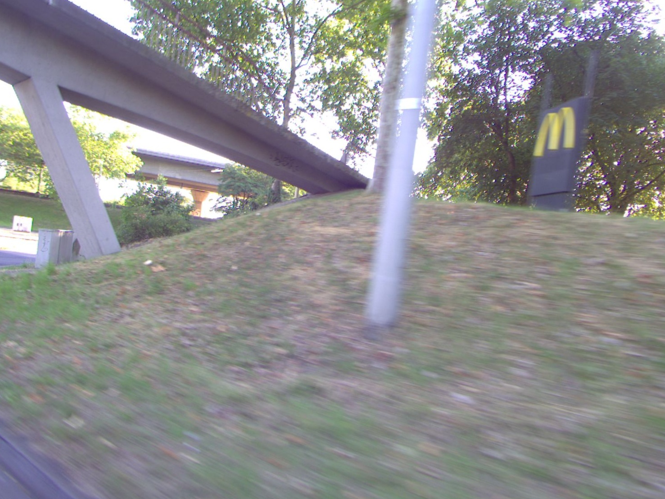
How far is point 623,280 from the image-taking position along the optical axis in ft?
19.2

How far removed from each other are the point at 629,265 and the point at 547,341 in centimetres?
226

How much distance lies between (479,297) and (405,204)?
1730mm

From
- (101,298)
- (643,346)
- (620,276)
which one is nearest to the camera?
(643,346)

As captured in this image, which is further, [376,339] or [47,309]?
[47,309]

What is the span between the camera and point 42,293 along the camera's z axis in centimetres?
734

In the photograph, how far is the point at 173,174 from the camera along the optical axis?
7806cm

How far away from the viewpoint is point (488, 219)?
821cm

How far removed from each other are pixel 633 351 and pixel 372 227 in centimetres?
509

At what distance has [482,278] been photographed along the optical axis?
245 inches

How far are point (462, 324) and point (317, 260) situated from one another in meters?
3.22

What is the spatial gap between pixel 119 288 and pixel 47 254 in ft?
22.3

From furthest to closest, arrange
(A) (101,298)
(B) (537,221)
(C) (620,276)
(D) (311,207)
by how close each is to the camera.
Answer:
1. (D) (311,207)
2. (B) (537,221)
3. (A) (101,298)
4. (C) (620,276)

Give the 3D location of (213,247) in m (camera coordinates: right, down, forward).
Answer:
(-2.65, -0.03, 9.76)

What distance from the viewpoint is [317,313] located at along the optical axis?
19.4 feet

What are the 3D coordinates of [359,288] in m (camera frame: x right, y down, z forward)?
(0.38, 0.54, 6.41)

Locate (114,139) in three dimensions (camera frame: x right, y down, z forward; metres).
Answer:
(-29.93, -14.44, 59.53)

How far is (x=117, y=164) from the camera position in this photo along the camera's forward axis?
61683mm

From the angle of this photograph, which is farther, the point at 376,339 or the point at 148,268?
the point at 148,268

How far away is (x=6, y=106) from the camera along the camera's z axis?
2454 inches

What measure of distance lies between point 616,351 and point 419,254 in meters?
3.19

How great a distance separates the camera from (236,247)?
31.5ft

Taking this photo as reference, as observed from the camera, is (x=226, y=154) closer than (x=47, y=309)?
No
